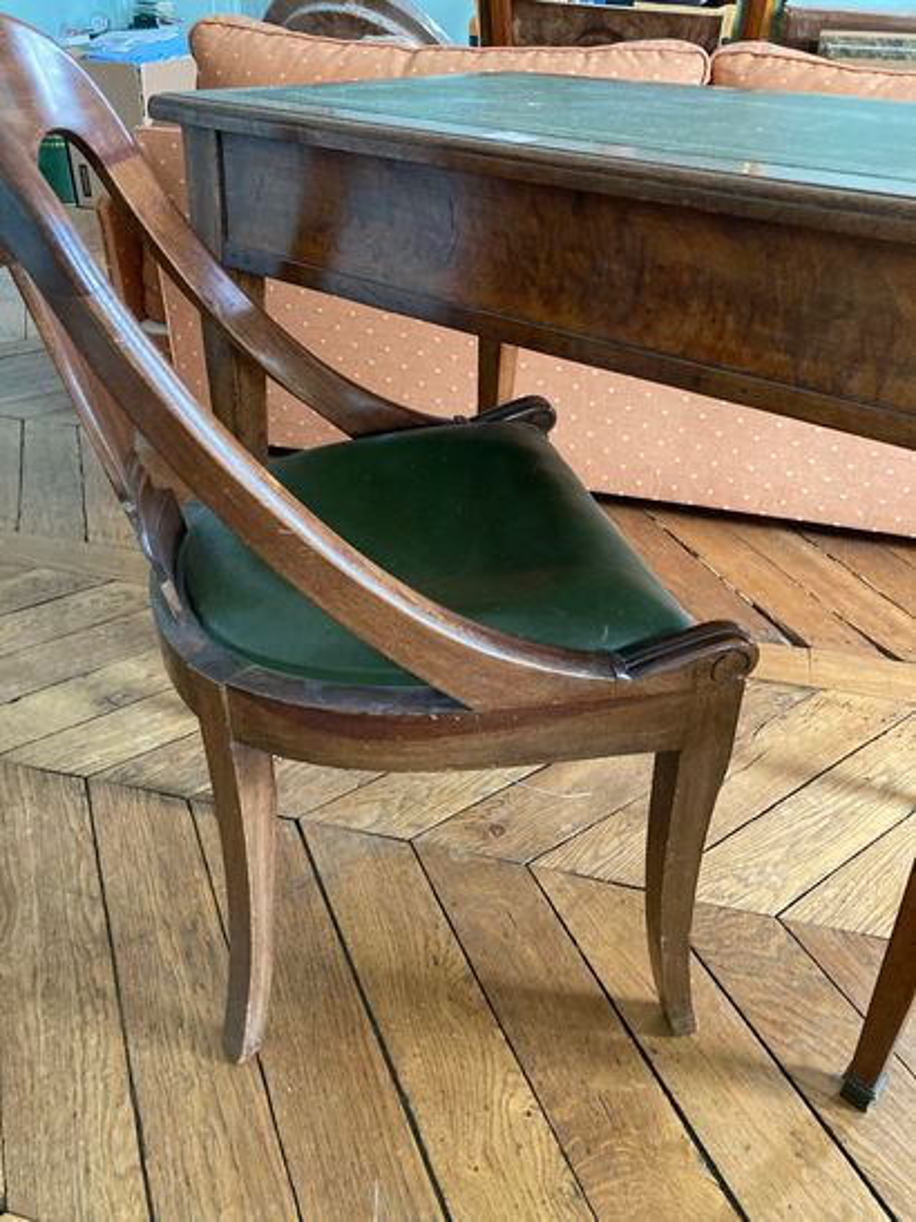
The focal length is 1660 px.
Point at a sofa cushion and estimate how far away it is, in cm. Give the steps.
Position in the image: (387, 59)
Endpoints: (195, 54), (704, 63)
Span in pixels = √((704 − 195)² + (63 − 54)²) = 509 px
Actual span ≈ 77.7 cm
Depth = focal length × actual span ÷ span in pixels = 1660 × 77.7 ÷ 509 = 253.4 cm
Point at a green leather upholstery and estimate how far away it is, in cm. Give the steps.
Position in the image: (441, 548)
Endpoints: (182, 561), (624, 543)
Span in pixels = √((624 − 182)² + (561 − 543)²) = 442 px
Actual span ≈ 42.5 cm
Depth = focal length × actual span ÷ span in pixels = 1660 × 42.5 ÷ 442 = 159.6 cm
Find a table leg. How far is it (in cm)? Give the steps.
Position in the image: (217, 347)
Endpoints: (195, 128), (262, 459)
Span in pixels = √((262 − 195)² + (459 − 128)²) = 338 px
Actual span ≈ 35.7 cm
Depth = focal length × actual span ÷ span in pixels = 1660 × 35.7 ÷ 338 = 175.3 cm
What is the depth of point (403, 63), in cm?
249.0
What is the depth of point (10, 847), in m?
1.97
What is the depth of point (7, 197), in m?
1.25
